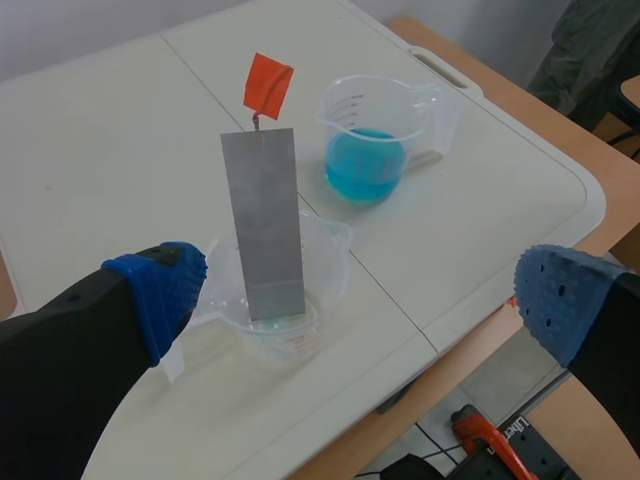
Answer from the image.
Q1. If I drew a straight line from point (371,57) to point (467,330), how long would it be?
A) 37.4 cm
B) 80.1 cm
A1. A

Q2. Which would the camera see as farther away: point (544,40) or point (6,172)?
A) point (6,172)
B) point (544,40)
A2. B

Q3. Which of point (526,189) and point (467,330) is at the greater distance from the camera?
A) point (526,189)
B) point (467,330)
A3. A

